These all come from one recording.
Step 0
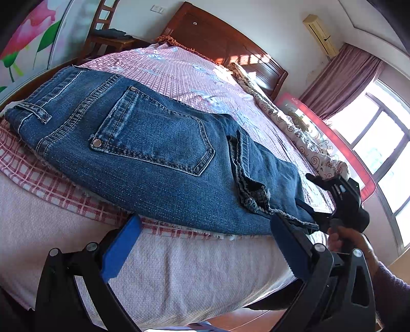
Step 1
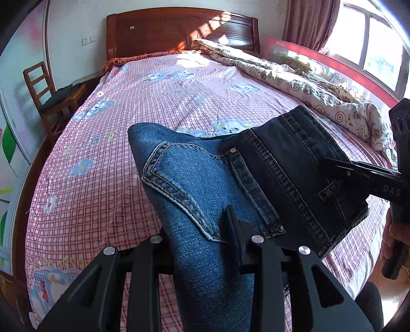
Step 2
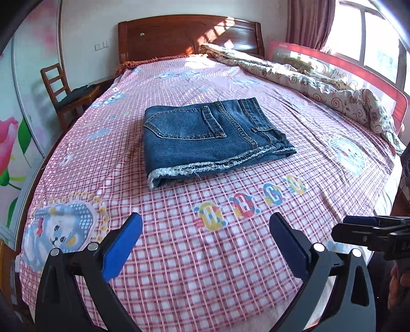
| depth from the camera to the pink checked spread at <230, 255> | 0.15 metres. |
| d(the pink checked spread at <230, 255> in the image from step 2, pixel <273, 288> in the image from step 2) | 0.06 metres. |
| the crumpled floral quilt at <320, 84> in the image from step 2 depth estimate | 0.56 metres. |
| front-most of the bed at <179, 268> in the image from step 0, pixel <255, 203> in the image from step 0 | The bed at <179, 268> in the image from step 0. |
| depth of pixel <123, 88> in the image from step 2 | 0.65 metres. |
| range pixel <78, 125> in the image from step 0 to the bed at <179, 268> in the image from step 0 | 0.15 metres. |
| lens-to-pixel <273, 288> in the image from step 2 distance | 0.12 metres. |
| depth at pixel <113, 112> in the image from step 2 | 0.42 metres. |
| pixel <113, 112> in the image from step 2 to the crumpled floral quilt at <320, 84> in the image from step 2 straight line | 0.95 metres. |
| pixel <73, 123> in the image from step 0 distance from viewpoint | 0.10 metres. |
